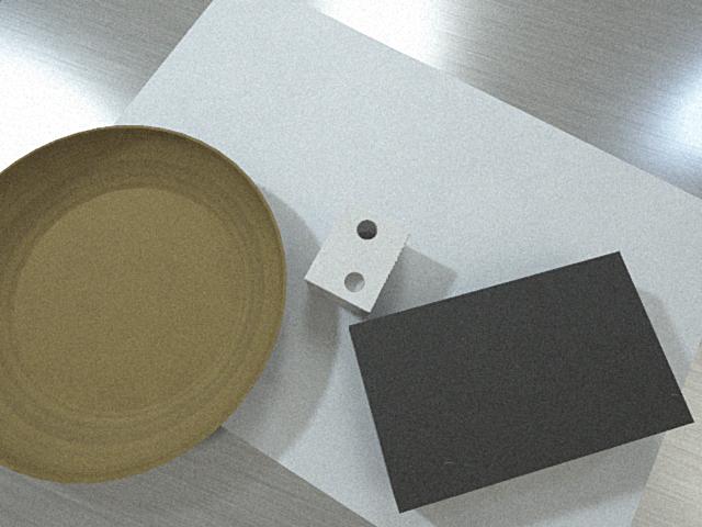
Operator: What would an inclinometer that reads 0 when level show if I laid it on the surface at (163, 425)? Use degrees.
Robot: 31°.
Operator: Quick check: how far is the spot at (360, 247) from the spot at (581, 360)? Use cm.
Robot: 17 cm.
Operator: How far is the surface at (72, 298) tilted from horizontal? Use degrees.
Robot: 0°.
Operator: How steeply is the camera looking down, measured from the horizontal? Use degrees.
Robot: 77°.
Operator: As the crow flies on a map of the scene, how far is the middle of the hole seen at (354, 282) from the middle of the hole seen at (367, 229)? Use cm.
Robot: 4 cm.
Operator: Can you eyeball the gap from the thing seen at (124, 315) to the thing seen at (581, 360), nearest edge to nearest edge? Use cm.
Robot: 5 cm.
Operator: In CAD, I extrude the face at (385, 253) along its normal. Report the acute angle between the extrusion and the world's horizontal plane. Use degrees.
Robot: 90°.
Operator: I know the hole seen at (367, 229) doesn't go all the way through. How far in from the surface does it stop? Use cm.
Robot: 3 cm.
